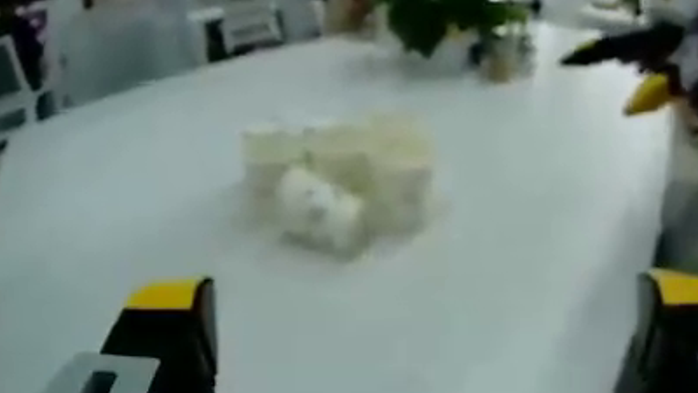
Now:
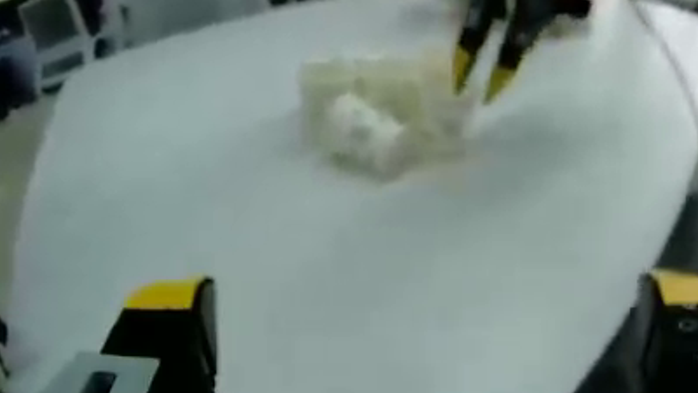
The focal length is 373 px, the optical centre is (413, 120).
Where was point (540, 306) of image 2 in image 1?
[529, 374]
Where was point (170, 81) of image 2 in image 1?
[110, 148]
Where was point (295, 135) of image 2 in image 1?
[245, 211]
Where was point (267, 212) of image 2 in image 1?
[227, 302]
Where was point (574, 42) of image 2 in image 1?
[521, 84]
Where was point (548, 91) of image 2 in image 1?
[502, 141]
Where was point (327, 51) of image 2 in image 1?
[269, 112]
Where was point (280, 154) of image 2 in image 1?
[231, 234]
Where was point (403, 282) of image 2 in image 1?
[384, 369]
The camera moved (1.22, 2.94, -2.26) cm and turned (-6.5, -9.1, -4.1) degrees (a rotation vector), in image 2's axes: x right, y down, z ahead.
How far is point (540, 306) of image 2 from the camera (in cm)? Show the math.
Same point in image 1: (529, 374)
Lens distortion: too large to triangulate
Depth ≈ 25.2 cm
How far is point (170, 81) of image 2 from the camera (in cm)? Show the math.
Same point in image 1: (110, 148)
Lens distortion: too large to triangulate
Depth ≈ 63.3 cm
